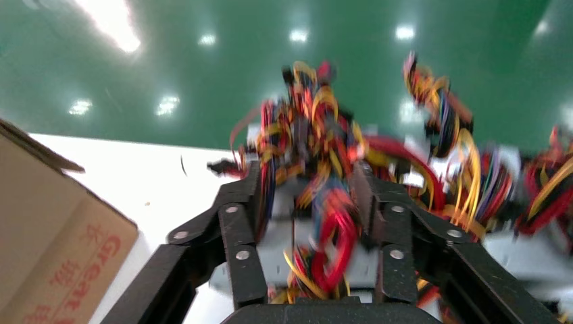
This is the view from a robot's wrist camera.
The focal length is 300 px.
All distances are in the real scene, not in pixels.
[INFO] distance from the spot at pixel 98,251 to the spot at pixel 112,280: 7.4 cm
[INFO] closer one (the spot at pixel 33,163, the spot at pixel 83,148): The spot at pixel 33,163
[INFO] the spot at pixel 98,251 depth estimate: 42.5 cm
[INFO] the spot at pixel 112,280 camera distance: 46.8 cm
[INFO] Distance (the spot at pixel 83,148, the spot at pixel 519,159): 79.2 cm
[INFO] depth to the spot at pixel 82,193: 37.9 cm
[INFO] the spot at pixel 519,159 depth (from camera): 29.5 cm
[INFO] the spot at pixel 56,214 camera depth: 35.2 cm
